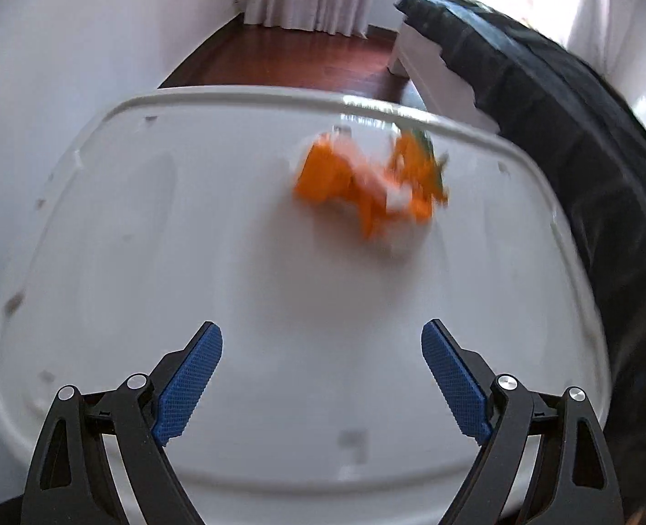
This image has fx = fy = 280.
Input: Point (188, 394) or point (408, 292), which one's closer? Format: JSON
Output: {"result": "point (188, 394)"}
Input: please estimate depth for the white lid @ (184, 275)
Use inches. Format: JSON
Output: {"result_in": 6.8}
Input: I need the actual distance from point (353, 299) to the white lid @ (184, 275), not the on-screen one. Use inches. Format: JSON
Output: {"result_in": 4.6}
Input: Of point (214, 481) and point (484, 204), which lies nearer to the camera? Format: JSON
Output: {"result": "point (214, 481)"}
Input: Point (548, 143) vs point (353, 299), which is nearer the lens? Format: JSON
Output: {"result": "point (353, 299)"}
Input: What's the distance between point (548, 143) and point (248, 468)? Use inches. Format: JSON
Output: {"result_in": 21.6}
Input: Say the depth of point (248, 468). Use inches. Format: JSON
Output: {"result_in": 4.9}
